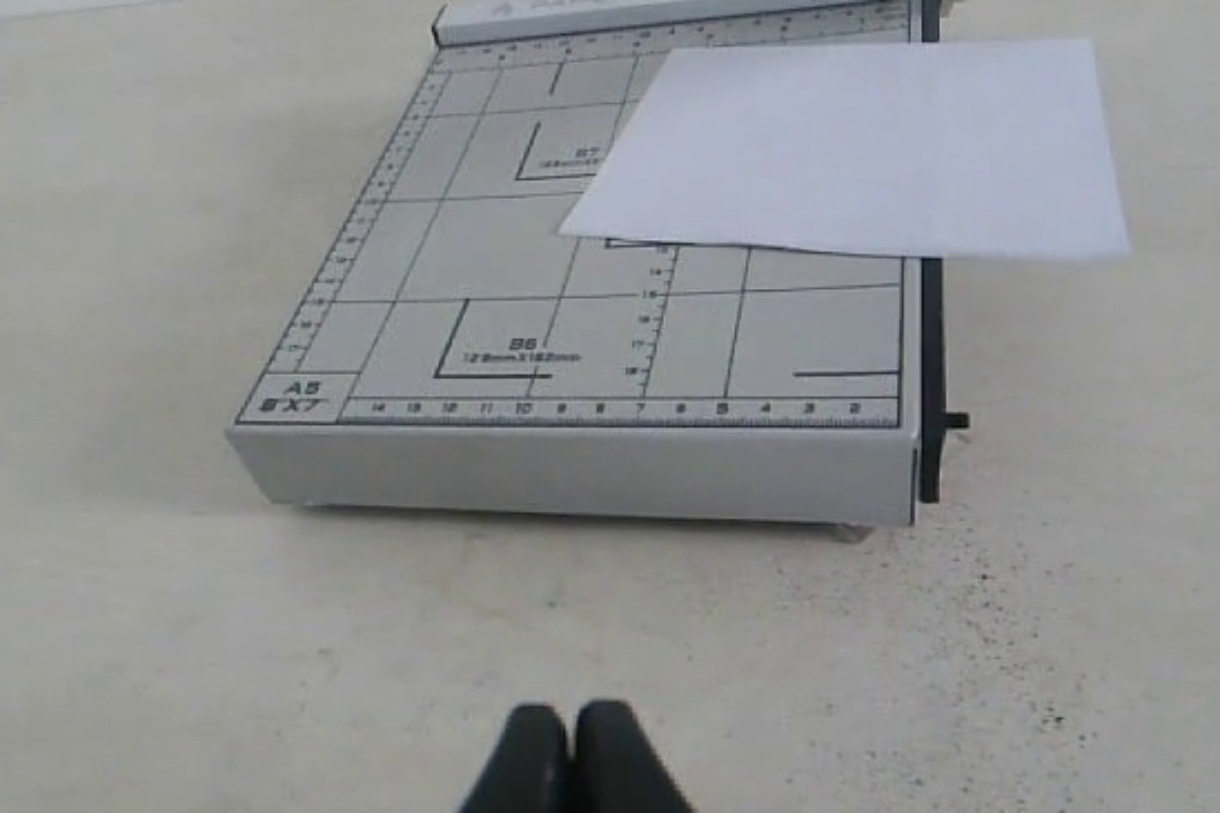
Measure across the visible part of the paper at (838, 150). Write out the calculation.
Physical size ≈ 14.3 cm
Endpoints: (611, 150), (1109, 150)
Size in pixels = 1109 - 611 = 498 px
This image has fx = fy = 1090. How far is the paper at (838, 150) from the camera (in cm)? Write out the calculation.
Depth = focal length × physical size / size in pixels = 1090 × 14.3 / 498 = 31.3 cm
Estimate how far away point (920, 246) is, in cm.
28.4
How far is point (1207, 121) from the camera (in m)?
0.352
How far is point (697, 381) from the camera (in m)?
0.269
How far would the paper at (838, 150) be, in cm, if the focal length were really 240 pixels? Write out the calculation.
Depth = focal length × physical size / size in pixels = 240 × 14.3 / 498 = 6.9 cm
